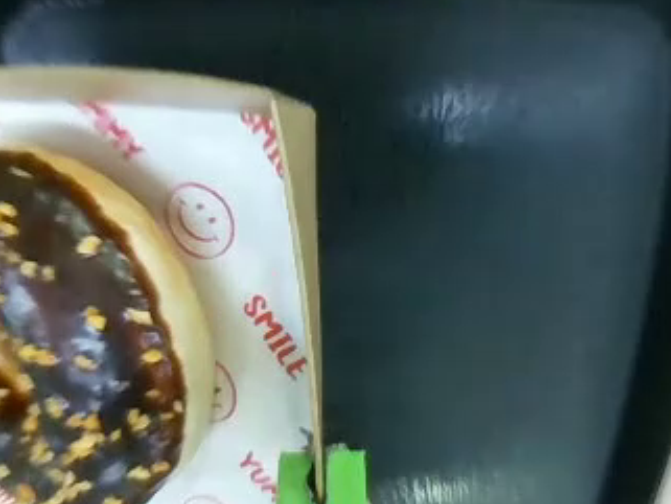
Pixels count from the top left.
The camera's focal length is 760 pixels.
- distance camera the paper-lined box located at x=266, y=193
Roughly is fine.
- 5 in
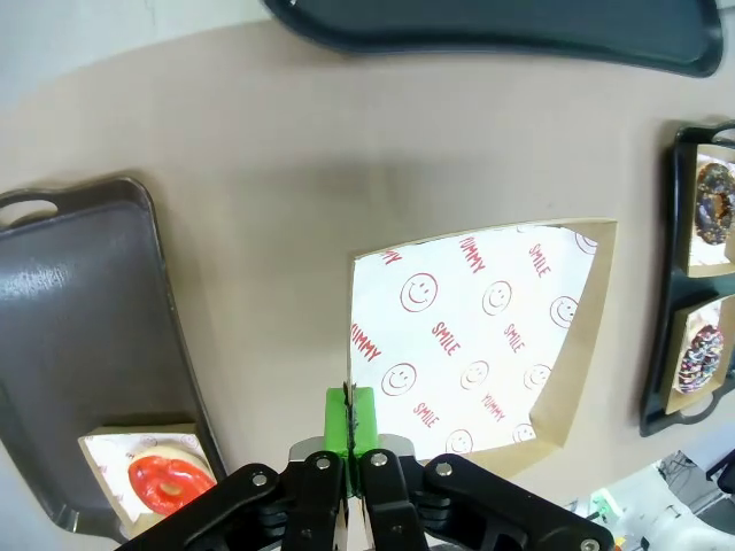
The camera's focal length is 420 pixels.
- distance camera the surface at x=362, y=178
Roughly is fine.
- 13 in
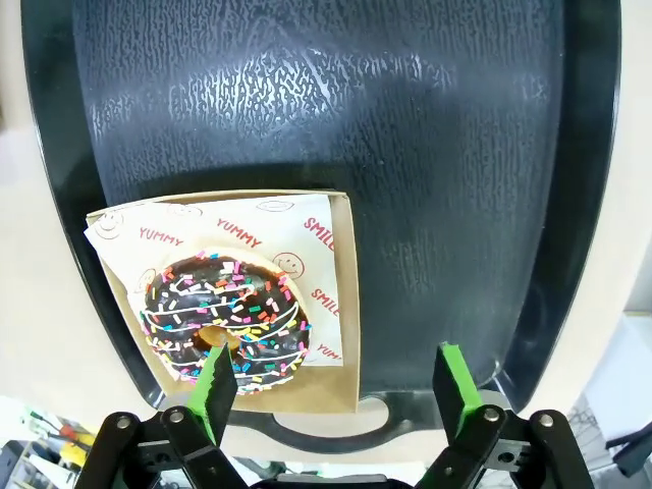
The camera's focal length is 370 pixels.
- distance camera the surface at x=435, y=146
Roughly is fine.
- 6 in
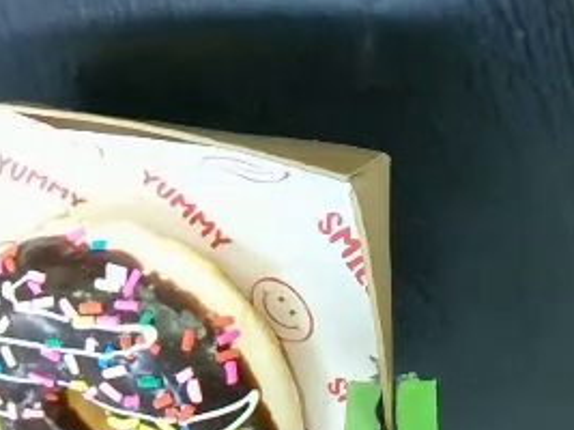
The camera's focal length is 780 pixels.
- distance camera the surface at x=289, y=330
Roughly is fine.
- 6 in
